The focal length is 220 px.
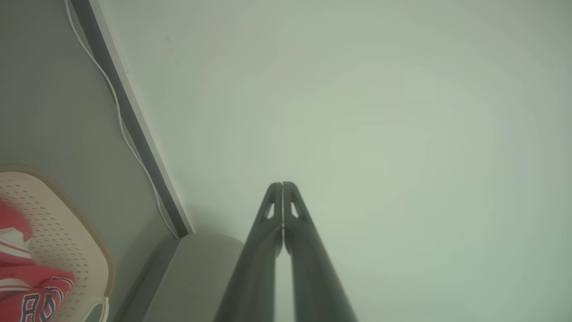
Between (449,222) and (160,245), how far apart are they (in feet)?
3.470

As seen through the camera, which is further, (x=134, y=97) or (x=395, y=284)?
(x=395, y=284)

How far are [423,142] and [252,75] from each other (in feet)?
1.712

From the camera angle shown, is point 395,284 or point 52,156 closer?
point 52,156

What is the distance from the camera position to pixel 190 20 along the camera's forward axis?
533mm

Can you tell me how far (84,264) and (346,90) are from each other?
27.17 inches

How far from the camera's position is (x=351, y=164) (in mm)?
704

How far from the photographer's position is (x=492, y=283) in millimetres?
944

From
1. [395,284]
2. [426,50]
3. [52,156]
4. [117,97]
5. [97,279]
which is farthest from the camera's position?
[395,284]

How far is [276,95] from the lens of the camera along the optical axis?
0.612 m

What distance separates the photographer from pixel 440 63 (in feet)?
1.779

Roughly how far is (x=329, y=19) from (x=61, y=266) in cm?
75.6

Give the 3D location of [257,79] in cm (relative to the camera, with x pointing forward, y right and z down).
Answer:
(59.3, -7.4, -21.5)

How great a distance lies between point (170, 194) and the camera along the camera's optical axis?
79.9 cm

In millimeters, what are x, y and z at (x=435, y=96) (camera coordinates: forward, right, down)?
(583, 394, -170)

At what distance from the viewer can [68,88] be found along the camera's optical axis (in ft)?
1.625

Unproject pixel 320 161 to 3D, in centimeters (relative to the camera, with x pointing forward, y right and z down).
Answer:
(70.5, 11.1, 0.1)

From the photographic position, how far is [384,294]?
104.5cm

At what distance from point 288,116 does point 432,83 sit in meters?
0.380

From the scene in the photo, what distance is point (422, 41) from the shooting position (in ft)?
1.715

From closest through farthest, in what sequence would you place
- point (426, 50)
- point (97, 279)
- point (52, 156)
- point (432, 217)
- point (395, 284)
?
point (97, 279) < point (52, 156) < point (426, 50) < point (432, 217) < point (395, 284)

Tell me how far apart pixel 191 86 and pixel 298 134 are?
12.70 inches

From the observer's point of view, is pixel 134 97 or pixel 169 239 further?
pixel 169 239
